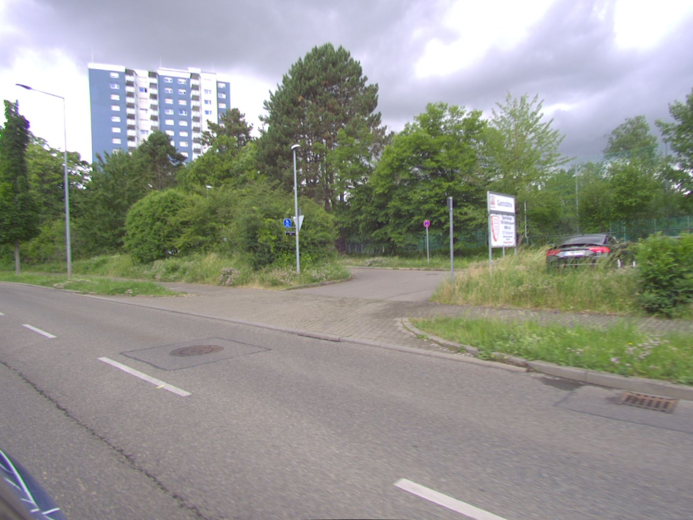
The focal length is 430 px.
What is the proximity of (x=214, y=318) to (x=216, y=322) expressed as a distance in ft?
2.00

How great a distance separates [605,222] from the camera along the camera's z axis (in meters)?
25.1

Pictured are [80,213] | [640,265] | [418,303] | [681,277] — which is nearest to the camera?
[681,277]

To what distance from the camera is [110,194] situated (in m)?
38.5

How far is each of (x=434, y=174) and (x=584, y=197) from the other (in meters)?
9.74

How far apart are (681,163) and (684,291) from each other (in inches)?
786

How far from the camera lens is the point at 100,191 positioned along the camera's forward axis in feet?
125

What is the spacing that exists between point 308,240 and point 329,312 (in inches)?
375

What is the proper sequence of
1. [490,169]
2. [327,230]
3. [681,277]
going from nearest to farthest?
[681,277], [327,230], [490,169]

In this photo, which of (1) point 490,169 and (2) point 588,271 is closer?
(2) point 588,271

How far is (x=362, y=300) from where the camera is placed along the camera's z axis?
13774mm

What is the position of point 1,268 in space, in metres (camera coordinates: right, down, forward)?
(-34.42, 0.84, 44.17)

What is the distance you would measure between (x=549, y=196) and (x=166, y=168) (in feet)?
176

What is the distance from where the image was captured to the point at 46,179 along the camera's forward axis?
4473 centimetres

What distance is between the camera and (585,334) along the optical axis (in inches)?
244

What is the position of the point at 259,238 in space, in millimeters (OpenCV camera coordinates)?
(-4021, -992, 20165)

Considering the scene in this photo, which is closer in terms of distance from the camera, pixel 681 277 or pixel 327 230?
pixel 681 277

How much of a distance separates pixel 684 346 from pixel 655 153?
2606 cm

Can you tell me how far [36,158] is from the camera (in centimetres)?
4566

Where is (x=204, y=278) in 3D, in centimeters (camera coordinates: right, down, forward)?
(-745, 95, 2292)

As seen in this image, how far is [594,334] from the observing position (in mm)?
6346

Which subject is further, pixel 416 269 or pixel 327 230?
pixel 416 269

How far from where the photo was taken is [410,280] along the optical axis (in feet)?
66.6
